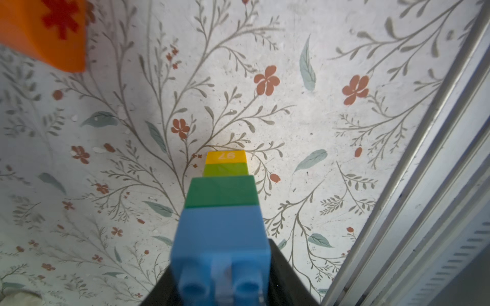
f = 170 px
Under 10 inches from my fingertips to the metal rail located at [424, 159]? Yes.
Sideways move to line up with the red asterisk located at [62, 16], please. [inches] 3.6 to the left
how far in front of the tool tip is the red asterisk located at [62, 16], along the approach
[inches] 2.0
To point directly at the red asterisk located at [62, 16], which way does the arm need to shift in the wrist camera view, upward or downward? up
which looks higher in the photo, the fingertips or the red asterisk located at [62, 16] The red asterisk located at [62, 16].
